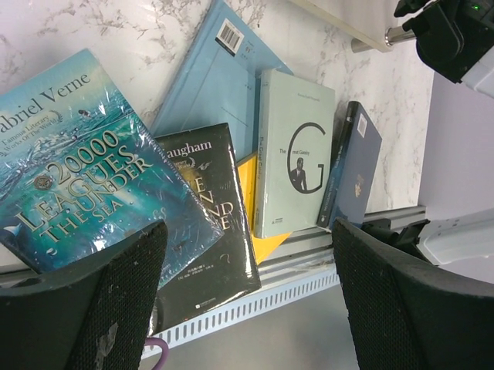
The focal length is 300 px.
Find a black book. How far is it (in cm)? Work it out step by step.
Pixel: (336, 167)
Edges: (322, 227), (354, 101)
Apparent span = √((354 − 322)² + (227 − 101)²) = 130 px
True span ≈ 21.4 cm
Distance from the camera = focal length × true span / apparent span = 300 × 21.4 / 130 = 49.4 cm
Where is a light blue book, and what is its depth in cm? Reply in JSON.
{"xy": [213, 90], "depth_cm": 36.4}
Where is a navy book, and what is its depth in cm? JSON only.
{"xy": [364, 144], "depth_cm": 53.4}
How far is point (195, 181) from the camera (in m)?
0.331
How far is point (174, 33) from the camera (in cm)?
33.8
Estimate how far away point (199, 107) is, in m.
0.356
